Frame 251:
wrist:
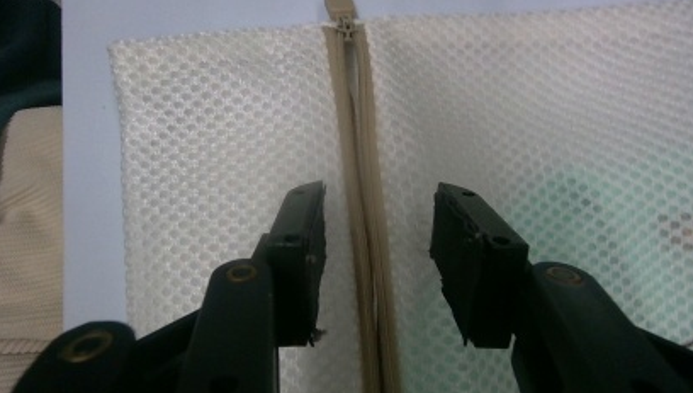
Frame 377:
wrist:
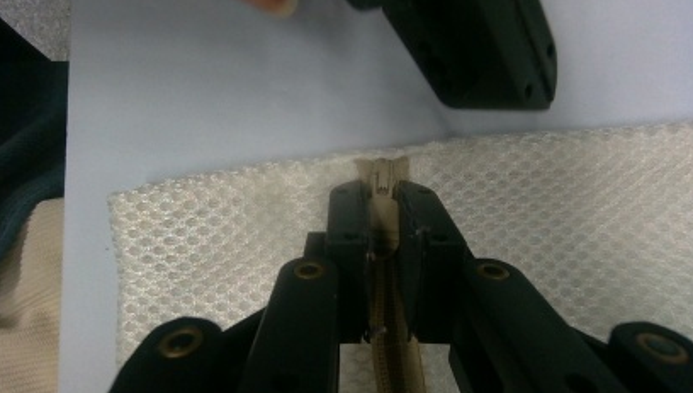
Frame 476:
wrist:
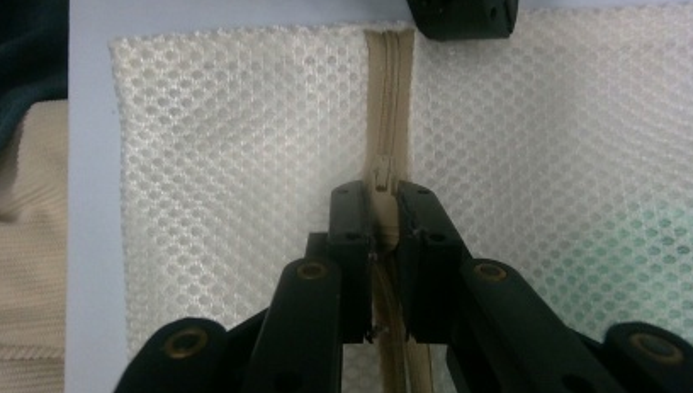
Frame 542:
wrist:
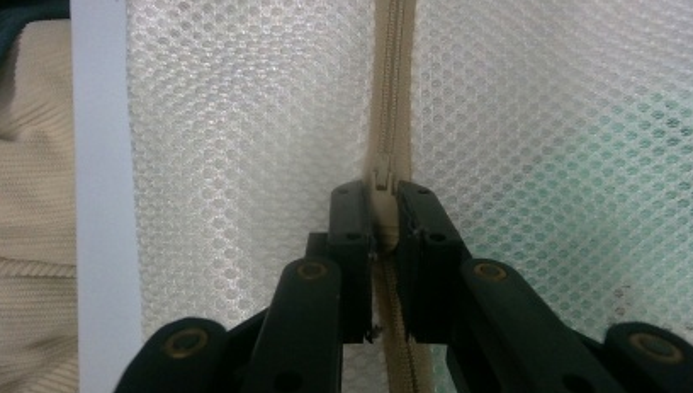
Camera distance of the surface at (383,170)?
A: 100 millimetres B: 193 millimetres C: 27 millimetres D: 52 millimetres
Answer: A: 100 millimetres
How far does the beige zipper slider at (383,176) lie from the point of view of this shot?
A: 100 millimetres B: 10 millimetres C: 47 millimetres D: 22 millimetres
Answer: A: 100 millimetres
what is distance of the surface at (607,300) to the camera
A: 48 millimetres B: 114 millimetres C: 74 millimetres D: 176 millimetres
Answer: B: 114 millimetres
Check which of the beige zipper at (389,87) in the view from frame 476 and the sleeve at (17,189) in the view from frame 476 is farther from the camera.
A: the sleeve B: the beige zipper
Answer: A: the sleeve
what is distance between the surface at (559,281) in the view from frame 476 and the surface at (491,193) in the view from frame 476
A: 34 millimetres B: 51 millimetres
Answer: A: 34 millimetres
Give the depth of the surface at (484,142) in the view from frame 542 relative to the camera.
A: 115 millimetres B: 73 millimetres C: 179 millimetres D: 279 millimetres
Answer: A: 115 millimetres
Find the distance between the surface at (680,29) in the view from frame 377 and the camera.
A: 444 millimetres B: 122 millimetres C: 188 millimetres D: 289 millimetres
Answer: B: 122 millimetres
